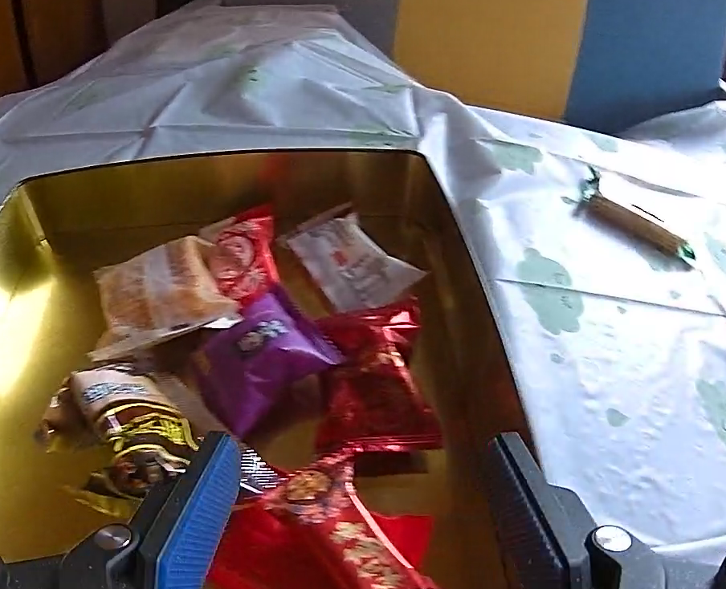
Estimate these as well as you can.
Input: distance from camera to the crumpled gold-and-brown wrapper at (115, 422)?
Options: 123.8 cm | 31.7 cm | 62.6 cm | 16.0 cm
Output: 16.0 cm
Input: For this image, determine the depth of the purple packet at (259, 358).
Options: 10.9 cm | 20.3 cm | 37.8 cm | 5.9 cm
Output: 20.3 cm
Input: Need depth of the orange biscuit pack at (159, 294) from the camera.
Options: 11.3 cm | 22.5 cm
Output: 22.5 cm
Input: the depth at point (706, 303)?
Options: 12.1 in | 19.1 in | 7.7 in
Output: 12.1 in
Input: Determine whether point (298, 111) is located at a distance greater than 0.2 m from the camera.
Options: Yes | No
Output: Yes
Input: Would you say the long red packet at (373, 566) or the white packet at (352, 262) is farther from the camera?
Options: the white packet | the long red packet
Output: the white packet
